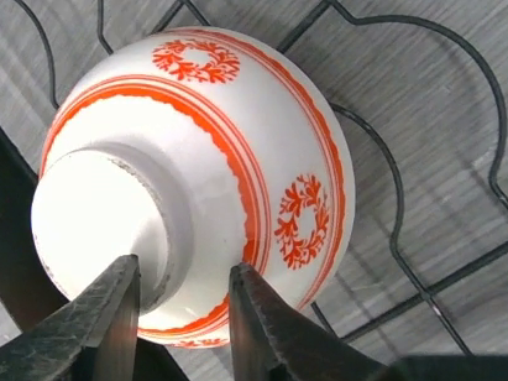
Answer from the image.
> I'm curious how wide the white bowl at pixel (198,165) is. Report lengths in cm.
9.2 cm
